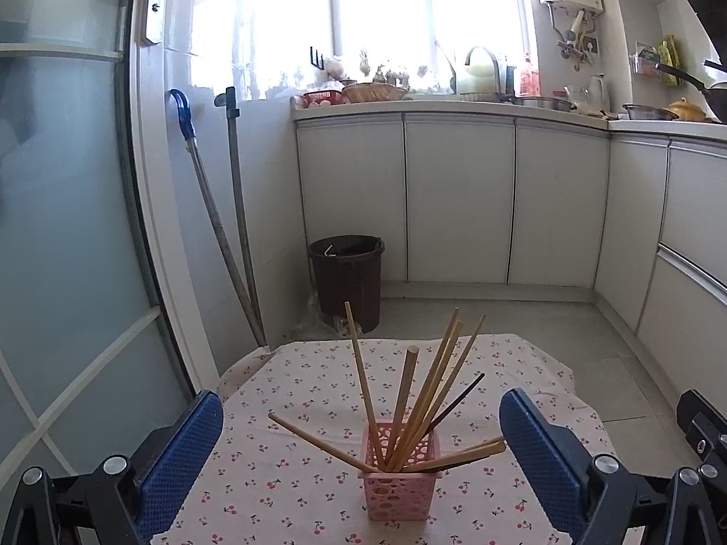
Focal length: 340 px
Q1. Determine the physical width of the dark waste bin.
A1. 8.6 inches.

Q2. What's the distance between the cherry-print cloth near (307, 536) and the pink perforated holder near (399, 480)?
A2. 5.3 inches.

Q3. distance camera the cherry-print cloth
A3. 12.2 inches.

